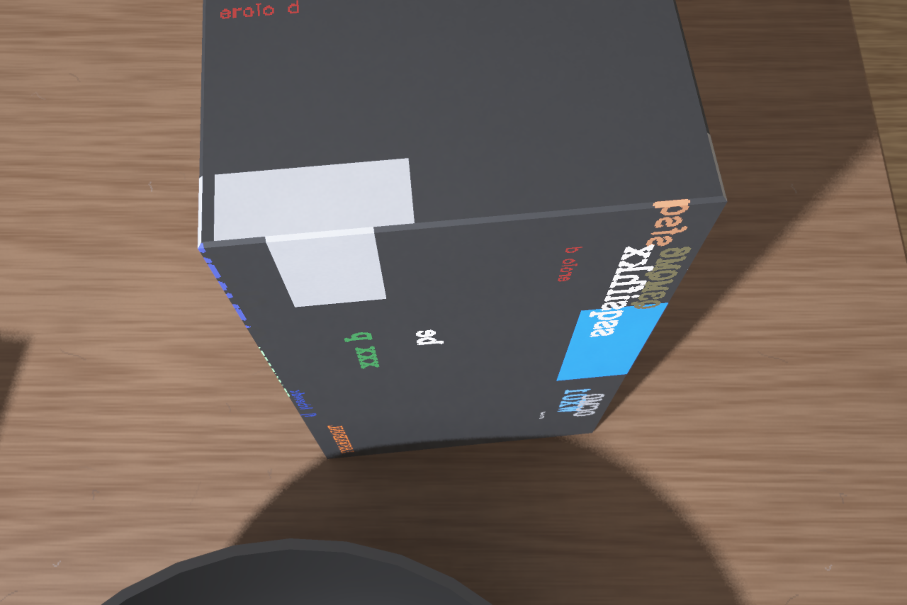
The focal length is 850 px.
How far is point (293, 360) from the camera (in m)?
0.206
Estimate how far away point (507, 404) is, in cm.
26.0
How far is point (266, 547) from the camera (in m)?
0.241
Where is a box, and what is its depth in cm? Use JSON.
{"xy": [451, 205], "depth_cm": 15.2}
